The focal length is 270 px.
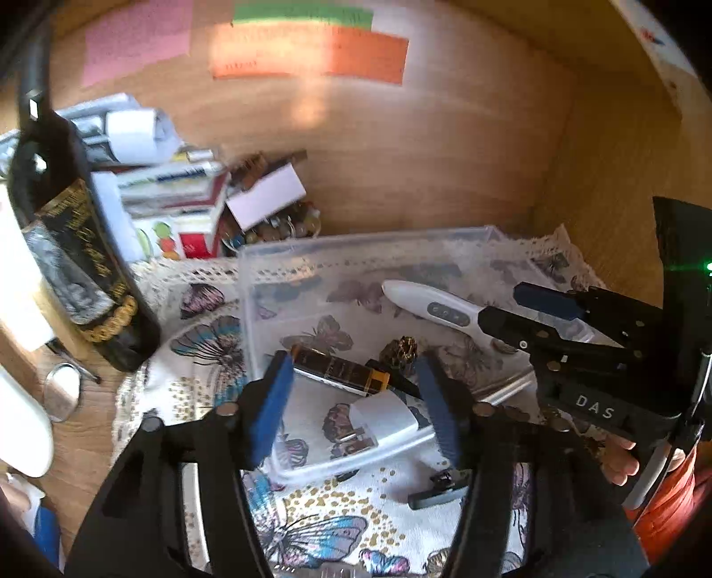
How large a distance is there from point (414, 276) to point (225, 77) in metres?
0.308

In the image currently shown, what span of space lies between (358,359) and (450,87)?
0.332 meters

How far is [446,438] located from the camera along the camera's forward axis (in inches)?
2.75

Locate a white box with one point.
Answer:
(267,200)

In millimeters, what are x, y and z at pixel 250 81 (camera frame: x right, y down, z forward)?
(-110, -216, 209)

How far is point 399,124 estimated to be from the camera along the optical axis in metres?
0.287

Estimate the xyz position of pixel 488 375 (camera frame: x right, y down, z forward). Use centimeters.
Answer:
(12.0, 7.9, 21.9)

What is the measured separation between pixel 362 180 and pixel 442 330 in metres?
0.208

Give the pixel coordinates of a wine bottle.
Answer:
[76, 249]

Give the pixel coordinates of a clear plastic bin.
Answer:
[312, 249]

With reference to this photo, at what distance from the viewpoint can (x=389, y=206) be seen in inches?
14.43

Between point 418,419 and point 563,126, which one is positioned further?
point 563,126

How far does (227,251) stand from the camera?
0.242m

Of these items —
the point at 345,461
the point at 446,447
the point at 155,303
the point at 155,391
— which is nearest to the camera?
the point at 446,447

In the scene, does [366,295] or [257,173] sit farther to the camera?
[366,295]

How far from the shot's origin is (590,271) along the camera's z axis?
315 mm

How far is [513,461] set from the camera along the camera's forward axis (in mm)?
49

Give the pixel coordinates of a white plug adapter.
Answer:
(386,420)

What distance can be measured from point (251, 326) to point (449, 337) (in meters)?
0.181

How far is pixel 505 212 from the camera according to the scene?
426 millimetres

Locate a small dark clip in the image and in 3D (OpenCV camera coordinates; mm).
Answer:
(402, 351), at (35, 49, 202)

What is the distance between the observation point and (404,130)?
0.295 meters
